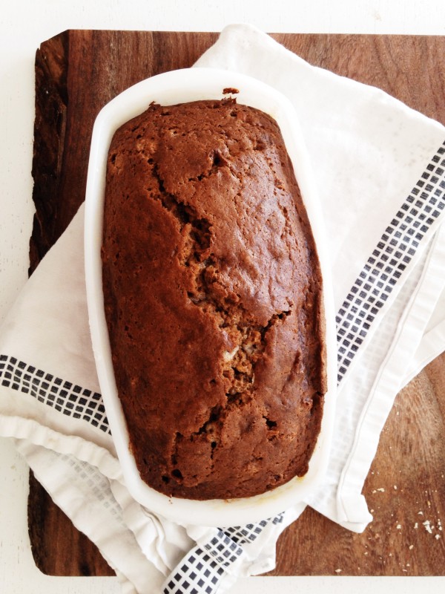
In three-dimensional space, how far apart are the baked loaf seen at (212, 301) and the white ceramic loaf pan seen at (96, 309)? 7.4 centimeters
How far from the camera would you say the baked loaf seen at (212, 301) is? 49.6 centimeters
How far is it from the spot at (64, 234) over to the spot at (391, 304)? 21.8 centimeters
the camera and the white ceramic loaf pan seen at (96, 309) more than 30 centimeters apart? yes
